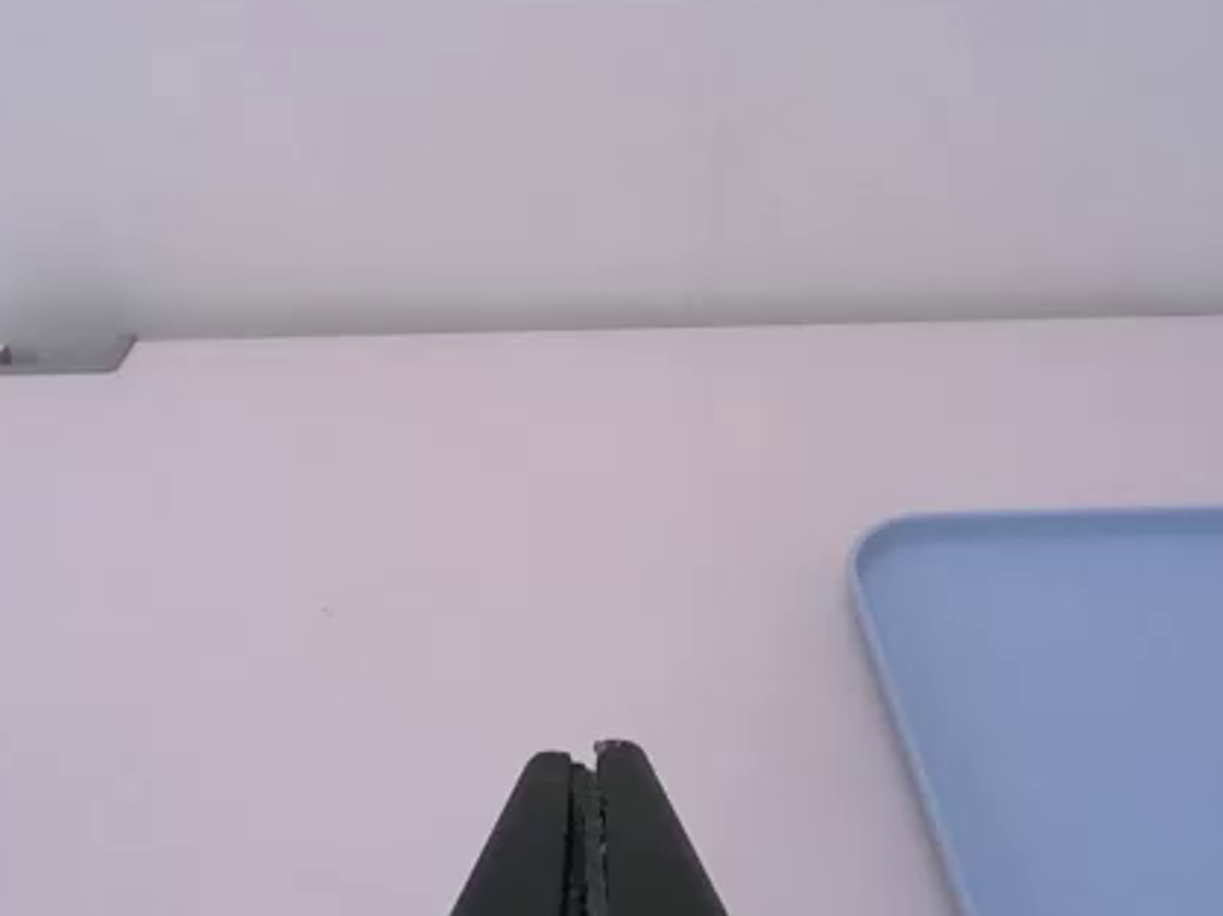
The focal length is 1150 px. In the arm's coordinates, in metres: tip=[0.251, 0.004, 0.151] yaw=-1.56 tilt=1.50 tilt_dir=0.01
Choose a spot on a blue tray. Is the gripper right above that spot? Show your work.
Blue tray: at (1186, 759)
Spot straight below the gripper: below the image
Error right in the image ≈ 0.176 m
Error up in the image ≈ 0.172 m
Image right, in the arm's axes = (cos(yaw), sin(yaw)) = (cos(-1.56), sin(-1.56)) = (0.011, -1.000)
Image up, in the arm's axes = (-sin(yaw), cos(yaw)) = (1.000, 0.011)
Move = error right × image right + error up × image up = 0.176 × (0.011, -1.000) + 0.172 × (1.000, 0.011) = (0.174, -0.174) m
Target = tip + move = (0.251, 0.004) + (0.174, -0.174) = (0.425, -0.170) m
Length of the move = √(0.174² + (-0.174)²) = 0.246 m
Lined up (within 0.02 m)? 0.246 ≥ 0.02, so no
